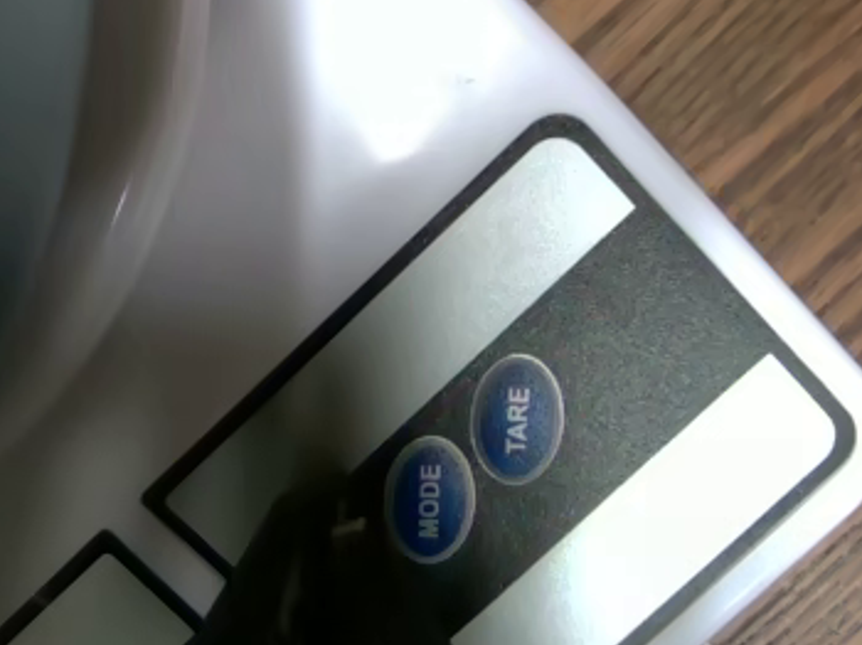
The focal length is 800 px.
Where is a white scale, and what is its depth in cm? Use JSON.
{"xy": [414, 215], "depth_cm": 9.2}
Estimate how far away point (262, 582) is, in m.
0.071
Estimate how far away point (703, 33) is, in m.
0.110
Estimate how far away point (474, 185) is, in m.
0.092
